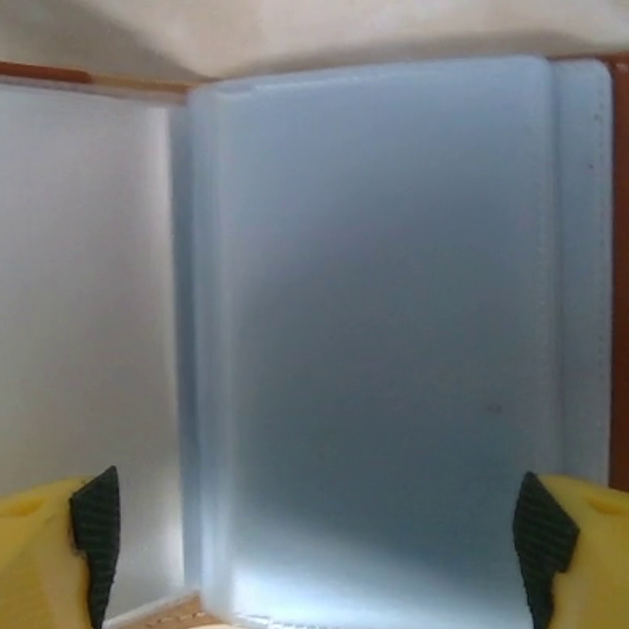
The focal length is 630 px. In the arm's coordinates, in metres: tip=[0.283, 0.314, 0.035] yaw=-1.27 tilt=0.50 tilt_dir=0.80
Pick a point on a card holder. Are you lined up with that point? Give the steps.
Card holder: at (391, 329)
Where the gripper would land: (333, 478)
Error right in the picture ≈ 0.009 m
Error up in the picture ≈ 0.026 m
Picture right, in the arm's axes = (cos(yaw), sin(yaw)) = (cos(-1.27), sin(-1.27)) = (0.296, -0.955)
Picture up, in the arm's axes = (-sin(yaw), cos(yaw)) = (0.955, 0.296)
Move = error right × picture right + error up × picture up = 0.009 × (0.296, -0.955) + 0.026 × (0.955, 0.296) = (0.027, -0.001) m
Target = tip + move = (0.283, 0.314) + (0.027, -0.001) = (0.310, 0.313) m
Length of the move = √(0.027² + (-0.001)²) = 0.027 m
Lined up (within 0.02 m)? 0.027 ≥ 0.02, so no
